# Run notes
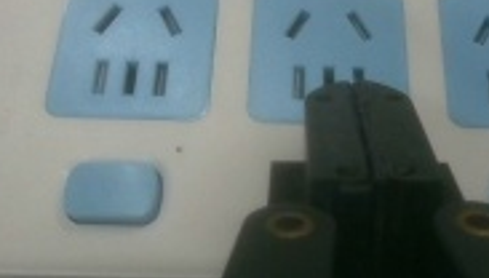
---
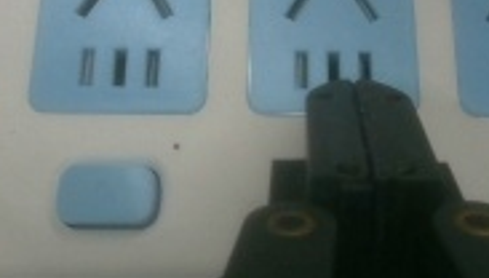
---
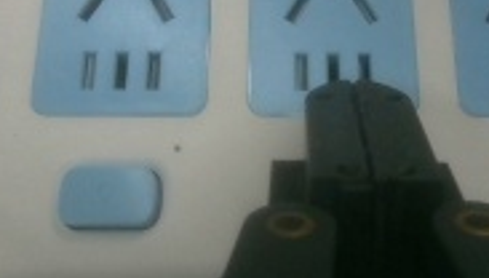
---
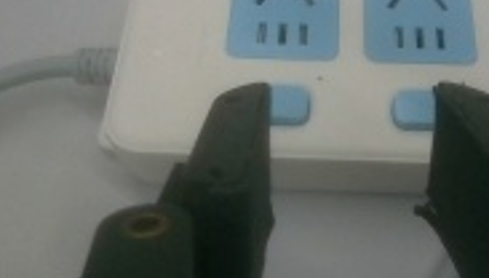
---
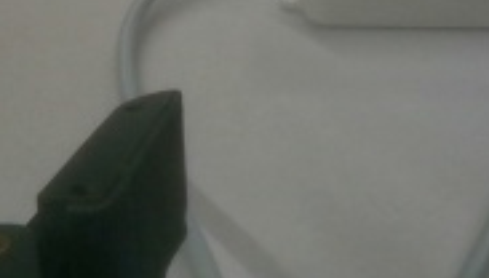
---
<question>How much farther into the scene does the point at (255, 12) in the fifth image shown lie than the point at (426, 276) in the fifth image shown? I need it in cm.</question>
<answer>about 7.2 cm</answer>
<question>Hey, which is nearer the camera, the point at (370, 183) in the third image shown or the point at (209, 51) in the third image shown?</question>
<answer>the point at (370, 183) in the third image shown</answer>
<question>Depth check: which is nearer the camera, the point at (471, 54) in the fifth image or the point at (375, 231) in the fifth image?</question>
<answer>the point at (375, 231) in the fifth image</answer>
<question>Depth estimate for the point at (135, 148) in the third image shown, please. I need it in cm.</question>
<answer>about 11.3 cm</answer>
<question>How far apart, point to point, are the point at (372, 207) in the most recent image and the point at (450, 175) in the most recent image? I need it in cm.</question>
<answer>about 2.8 cm</answer>
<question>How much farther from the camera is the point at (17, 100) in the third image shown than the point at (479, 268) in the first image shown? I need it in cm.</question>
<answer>5.4 cm</answer>
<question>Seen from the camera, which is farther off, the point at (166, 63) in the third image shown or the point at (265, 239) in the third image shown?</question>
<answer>the point at (166, 63) in the third image shown</answer>
